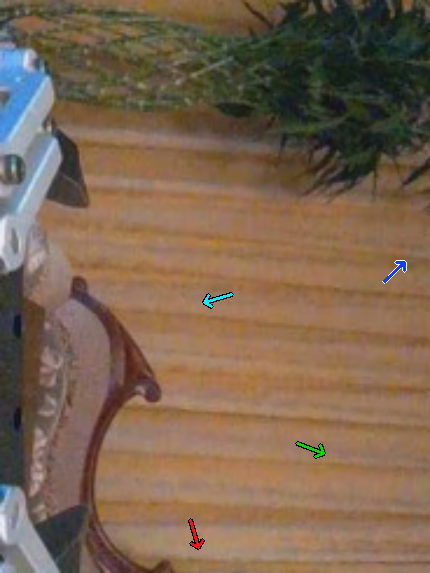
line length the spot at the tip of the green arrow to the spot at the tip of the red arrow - 0.61 meters
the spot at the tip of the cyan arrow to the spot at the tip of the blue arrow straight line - 0.84 meters
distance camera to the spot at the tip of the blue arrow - 2.60 meters
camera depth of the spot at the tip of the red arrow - 2.36 meters
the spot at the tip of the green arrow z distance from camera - 2.46 meters
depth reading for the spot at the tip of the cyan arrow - 2.55 meters
